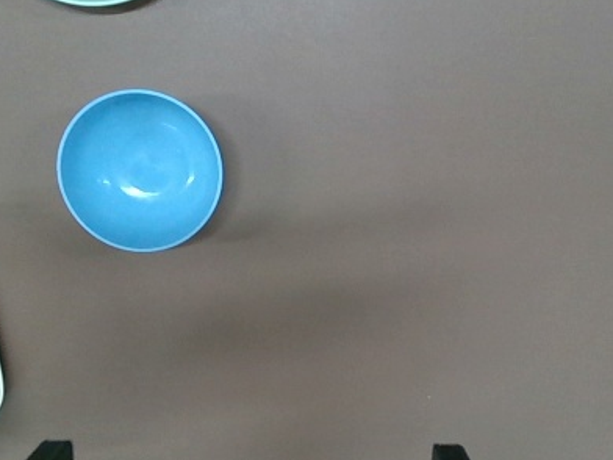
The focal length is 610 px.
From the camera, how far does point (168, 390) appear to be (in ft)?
1.960

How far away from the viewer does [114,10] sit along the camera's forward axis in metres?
0.513

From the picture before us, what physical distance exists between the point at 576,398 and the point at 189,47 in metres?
0.512

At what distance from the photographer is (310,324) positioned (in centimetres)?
58.9

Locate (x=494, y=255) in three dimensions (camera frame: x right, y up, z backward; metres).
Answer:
(0.180, -0.025, -0.583)

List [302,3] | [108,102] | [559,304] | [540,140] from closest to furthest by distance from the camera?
1. [108,102]
2. [302,3]
3. [540,140]
4. [559,304]

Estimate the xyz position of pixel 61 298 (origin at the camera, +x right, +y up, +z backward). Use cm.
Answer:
(-23.2, -6.5, -57.0)

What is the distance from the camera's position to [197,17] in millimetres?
518

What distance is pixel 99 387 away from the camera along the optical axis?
593 millimetres

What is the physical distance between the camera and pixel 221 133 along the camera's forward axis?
54.3 cm

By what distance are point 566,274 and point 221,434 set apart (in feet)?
1.236

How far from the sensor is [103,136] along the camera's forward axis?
1.685 feet

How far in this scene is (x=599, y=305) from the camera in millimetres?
601

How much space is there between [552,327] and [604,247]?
92 millimetres

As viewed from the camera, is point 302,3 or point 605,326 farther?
point 605,326

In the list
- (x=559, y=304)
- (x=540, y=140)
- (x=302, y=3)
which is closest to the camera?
(x=302, y=3)

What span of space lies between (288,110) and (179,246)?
0.529 feet

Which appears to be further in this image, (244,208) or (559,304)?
(559,304)

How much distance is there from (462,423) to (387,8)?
0.412 m

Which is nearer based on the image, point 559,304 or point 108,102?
point 108,102

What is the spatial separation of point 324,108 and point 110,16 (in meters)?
0.201

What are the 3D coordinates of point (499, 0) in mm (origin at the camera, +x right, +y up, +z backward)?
(168, 200, -528)

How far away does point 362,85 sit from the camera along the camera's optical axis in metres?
0.539
